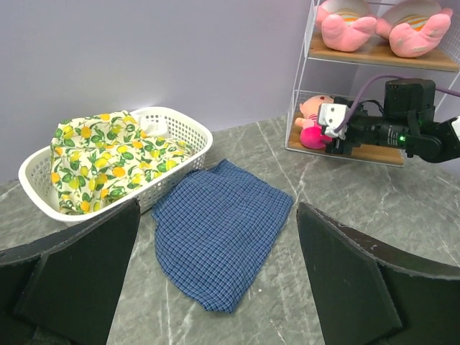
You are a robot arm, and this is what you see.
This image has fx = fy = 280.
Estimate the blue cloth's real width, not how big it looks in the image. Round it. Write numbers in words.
Twenty-two centimetres
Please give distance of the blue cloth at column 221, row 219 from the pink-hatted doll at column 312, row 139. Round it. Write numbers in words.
Thirty-five centimetres
